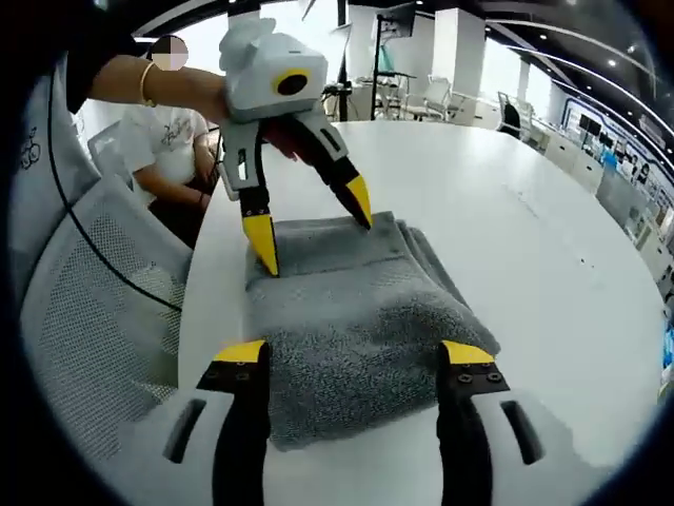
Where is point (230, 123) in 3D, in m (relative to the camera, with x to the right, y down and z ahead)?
(-0.097, -0.100, 0.144)

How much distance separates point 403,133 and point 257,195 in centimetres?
55.1

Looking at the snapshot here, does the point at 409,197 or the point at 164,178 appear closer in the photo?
the point at 409,197

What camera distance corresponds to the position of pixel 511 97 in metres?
1.682

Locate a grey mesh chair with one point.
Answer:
(95, 306)

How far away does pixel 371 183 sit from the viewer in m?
0.348

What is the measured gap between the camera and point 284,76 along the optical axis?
113 mm

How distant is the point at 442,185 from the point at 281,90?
0.315m

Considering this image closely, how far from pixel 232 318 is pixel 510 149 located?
0.932 m

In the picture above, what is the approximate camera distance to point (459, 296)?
190 millimetres

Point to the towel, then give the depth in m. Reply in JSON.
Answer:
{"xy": [359, 327], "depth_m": 0.143}

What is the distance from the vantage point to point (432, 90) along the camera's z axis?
8.414 ft

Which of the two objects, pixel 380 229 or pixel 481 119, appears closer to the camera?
pixel 380 229

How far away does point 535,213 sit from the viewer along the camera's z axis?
1.031ft

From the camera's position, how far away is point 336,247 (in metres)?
0.208

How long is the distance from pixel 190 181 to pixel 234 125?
813 mm

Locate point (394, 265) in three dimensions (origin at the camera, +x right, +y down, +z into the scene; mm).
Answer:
(41, 17, 192)

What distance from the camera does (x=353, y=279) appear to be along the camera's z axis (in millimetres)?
180

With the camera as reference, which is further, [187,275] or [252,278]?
[187,275]
